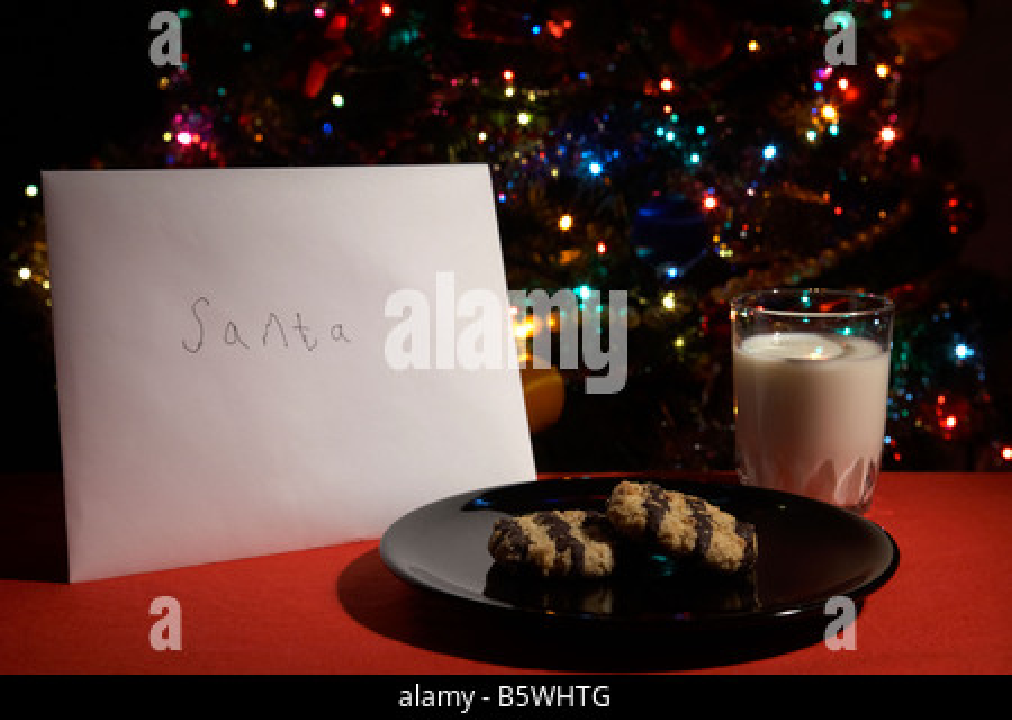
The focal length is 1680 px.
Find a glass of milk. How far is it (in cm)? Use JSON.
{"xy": [812, 392], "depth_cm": 87.8}
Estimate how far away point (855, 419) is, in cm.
88.2
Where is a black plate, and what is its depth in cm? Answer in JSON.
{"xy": [655, 586], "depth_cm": 74.1}
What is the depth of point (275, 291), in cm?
83.5
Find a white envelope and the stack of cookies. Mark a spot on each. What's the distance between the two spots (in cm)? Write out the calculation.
White envelope: at (264, 358), depth ≈ 82.9 cm
Stack of cookies: at (624, 534), depth ≈ 74.6 cm
Offset in the image plane ≈ 18.8 cm
Depth offset = 82.9 − 74.6 = 8.3 cm
Distance = √(offset in the image plane² + depth offset²) = √(18.8² + 8.3²) = 20.6 cm
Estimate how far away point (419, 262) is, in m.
0.876
